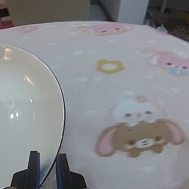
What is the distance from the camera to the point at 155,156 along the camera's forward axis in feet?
0.53

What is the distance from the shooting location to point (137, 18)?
1336 mm

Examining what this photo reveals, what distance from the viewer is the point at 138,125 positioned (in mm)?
178

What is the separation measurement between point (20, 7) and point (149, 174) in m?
1.09

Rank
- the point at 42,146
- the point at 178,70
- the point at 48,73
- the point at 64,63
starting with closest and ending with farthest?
the point at 42,146, the point at 48,73, the point at 64,63, the point at 178,70

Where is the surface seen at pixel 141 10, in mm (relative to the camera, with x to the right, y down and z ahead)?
(400, -648, 1262)

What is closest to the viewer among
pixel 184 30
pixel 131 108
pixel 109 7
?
pixel 131 108

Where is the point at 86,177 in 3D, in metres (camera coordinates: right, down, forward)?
(-0.004, 0.072, 0.144)

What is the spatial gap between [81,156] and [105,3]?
5.031 feet

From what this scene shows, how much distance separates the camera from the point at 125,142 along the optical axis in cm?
16.6

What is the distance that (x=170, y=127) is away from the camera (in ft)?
0.59

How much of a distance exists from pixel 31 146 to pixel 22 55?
0.09 m

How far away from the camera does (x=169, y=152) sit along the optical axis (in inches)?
6.53

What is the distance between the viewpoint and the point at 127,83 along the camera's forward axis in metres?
0.20

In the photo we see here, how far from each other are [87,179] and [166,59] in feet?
0.62

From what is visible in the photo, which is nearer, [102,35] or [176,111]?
[176,111]

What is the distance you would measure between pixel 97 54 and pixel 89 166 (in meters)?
0.14

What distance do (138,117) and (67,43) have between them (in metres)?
0.13

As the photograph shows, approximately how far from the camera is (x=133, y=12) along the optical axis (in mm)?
1268

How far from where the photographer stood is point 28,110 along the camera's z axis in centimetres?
15.6

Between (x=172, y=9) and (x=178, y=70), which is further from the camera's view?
(x=172, y=9)

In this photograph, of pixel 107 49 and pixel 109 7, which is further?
pixel 109 7

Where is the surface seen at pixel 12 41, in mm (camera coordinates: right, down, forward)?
(-111, -78, 225)
